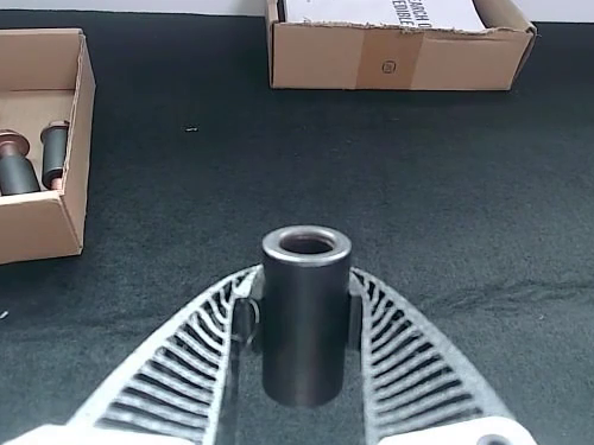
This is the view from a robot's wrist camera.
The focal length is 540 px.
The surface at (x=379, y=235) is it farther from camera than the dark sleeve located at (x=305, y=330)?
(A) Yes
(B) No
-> A
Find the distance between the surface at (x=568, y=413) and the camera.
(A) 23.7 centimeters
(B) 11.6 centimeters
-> A
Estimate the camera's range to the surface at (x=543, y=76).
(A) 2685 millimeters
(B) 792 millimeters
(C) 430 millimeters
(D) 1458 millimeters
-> C
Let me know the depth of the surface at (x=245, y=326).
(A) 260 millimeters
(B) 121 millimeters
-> B
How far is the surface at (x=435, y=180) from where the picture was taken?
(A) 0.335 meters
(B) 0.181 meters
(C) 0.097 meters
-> A
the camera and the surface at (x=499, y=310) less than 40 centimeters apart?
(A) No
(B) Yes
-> B
